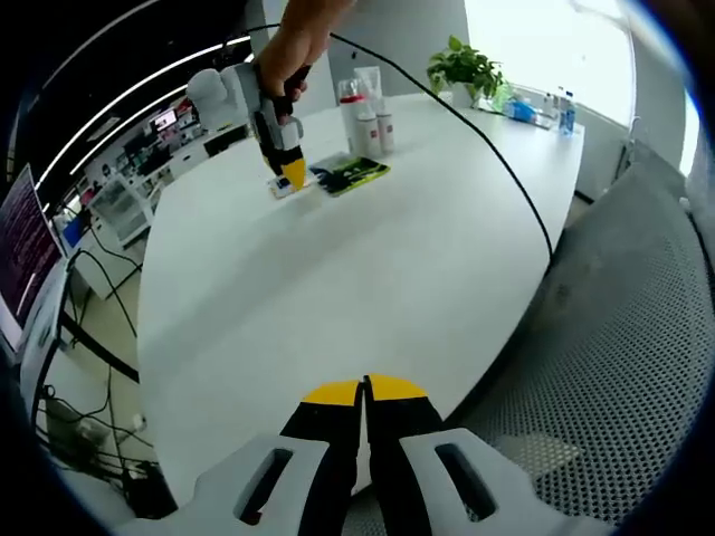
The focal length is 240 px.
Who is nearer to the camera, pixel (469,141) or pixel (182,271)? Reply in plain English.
Pretty sure it's pixel (182,271).
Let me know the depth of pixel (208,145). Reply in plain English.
Roughly 177.9 centimeters from the viewpoint.
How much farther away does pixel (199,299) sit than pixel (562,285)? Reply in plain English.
5.9 centimeters, approximately.
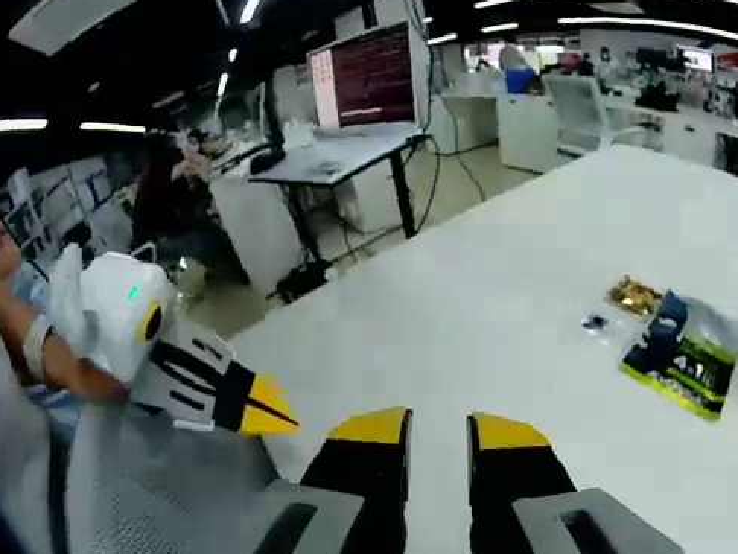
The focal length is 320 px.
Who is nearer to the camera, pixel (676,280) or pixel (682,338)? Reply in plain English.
Pretty sure it's pixel (682,338).
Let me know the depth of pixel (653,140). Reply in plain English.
Roughly 150.7 centimeters from the viewpoint.
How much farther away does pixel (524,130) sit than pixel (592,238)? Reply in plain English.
195.8 centimeters, approximately.
